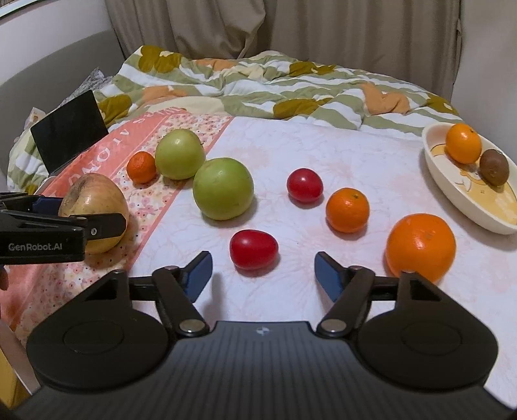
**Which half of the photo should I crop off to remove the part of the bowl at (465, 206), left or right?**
right

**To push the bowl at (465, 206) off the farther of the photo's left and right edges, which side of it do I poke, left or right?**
right

